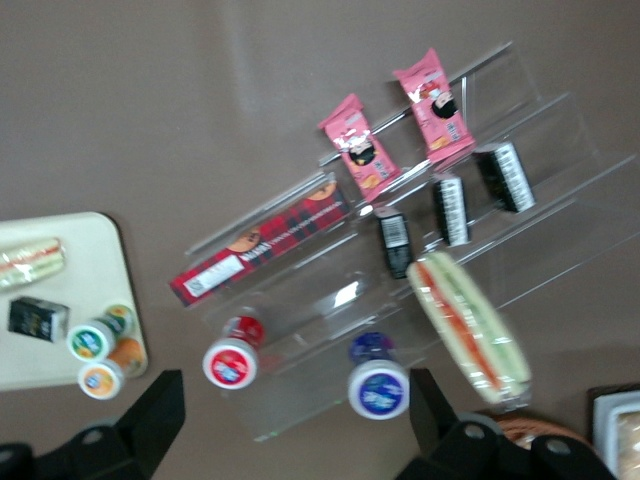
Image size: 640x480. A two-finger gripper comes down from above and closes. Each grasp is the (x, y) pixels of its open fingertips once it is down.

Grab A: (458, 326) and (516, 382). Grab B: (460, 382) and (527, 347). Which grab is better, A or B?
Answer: B

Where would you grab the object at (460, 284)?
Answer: [[458, 374], [514, 329]]

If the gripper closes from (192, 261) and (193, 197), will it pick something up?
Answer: No

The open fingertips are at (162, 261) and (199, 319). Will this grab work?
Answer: No

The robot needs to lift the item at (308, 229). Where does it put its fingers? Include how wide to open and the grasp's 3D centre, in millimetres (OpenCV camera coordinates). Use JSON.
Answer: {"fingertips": [[247, 219], [276, 264]], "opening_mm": 66, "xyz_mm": [-77, 2, 479]}

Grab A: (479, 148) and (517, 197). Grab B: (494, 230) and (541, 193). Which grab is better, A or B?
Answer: B

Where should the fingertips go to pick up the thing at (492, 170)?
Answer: [[477, 195], [528, 167]]

